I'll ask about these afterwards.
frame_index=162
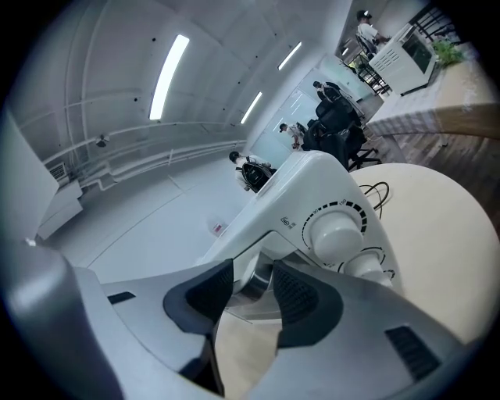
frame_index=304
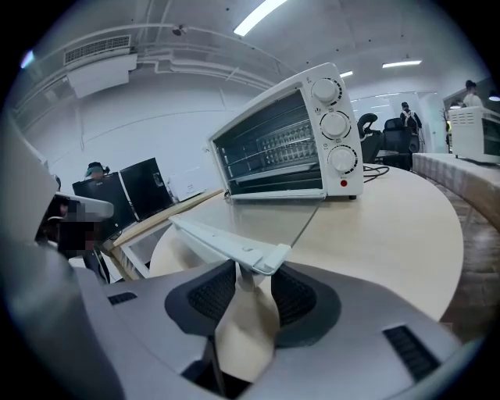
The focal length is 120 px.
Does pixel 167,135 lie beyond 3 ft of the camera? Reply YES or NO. YES.
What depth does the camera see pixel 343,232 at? 0.6 ft.
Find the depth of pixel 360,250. 0.4 ft.
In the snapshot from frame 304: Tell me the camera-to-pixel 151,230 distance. 2.2 ft.
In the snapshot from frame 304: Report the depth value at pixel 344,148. 0.5 ft.
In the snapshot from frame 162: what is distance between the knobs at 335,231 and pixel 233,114 20.1 ft.
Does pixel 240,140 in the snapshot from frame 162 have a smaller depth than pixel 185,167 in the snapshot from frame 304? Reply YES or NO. NO.
